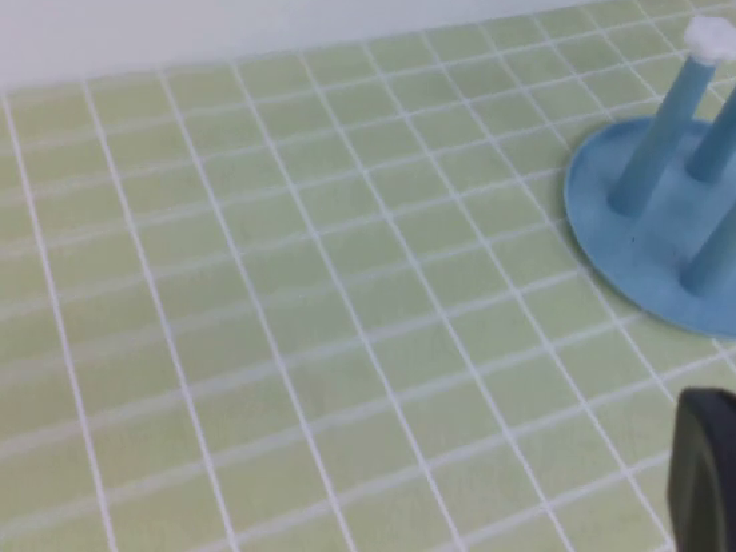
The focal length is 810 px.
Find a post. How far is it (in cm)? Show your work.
Location: (713, 40)
Opposite edges: (626, 214), (723, 19)
Apparent span = sqrt((723 - 626)^2 + (214 - 19)^2) = 218 px
Real span: about 12.9 cm
Distance from the camera = focal length * real span / apparent span = 810 * 12.9 / 218 = 47.9 cm
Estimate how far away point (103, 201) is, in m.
0.475
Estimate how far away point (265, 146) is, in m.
0.520
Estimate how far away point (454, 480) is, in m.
0.393
